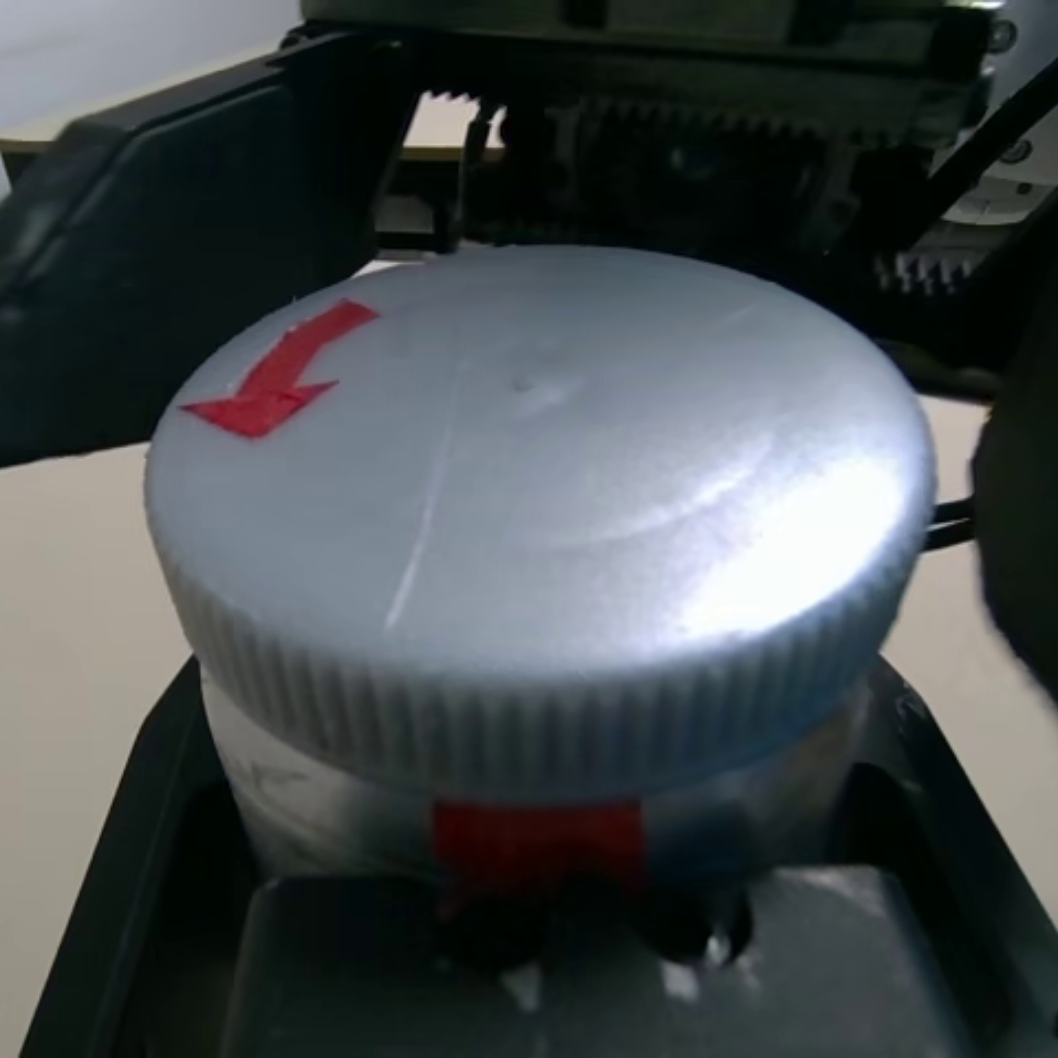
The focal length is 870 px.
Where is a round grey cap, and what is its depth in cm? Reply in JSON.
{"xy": [545, 523], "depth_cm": 6.1}
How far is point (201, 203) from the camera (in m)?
0.094
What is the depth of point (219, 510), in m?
0.065
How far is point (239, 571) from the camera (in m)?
0.061
